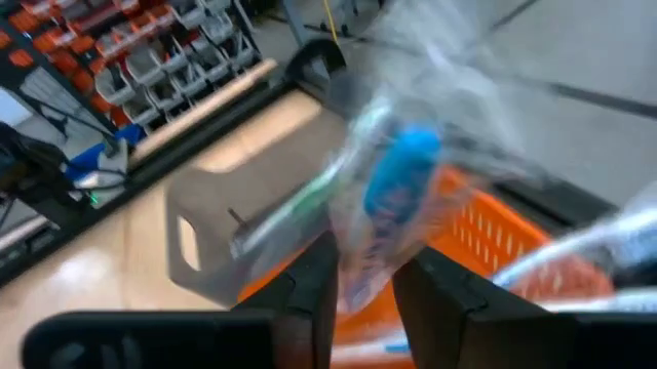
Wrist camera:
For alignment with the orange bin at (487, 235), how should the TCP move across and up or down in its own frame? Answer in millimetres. Right 79 millimeters, down 38 millimeters
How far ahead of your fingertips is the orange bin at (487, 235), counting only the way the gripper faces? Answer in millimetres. 72 millimeters
